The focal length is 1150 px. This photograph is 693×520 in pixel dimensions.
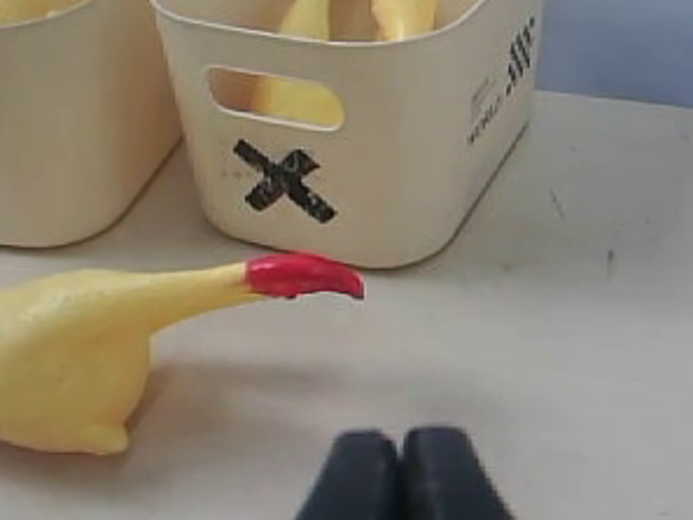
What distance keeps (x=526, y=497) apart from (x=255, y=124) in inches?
9.16

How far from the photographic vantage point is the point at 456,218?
2.119ft

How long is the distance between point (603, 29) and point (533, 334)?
39.6 centimetres

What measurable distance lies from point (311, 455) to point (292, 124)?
0.548 feet

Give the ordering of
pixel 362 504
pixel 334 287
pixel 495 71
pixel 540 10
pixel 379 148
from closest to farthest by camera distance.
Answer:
pixel 362 504, pixel 334 287, pixel 379 148, pixel 495 71, pixel 540 10

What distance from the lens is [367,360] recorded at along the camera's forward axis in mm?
578

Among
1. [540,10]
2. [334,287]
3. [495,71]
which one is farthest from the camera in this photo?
[540,10]

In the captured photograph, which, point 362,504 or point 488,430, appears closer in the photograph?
point 362,504

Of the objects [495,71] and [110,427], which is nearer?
[110,427]

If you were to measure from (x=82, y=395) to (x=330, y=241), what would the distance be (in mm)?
172

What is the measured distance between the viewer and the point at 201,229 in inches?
26.79

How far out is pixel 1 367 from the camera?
1.640 feet

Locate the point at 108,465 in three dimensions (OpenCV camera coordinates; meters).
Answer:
(-0.107, 0.092, 0.533)

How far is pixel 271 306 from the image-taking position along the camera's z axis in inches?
24.32

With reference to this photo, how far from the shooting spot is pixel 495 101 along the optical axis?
0.658m

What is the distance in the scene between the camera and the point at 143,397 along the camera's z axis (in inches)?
22.35

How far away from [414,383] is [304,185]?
122 millimetres

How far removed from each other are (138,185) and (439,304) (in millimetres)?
208

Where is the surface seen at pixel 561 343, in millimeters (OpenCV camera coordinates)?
(108, 42, 577)

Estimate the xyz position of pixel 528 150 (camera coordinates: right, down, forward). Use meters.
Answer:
(0.117, -0.070, 0.730)

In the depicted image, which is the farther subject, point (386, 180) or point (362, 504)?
point (386, 180)

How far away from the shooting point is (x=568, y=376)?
55.7 cm

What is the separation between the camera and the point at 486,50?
60.6 centimetres
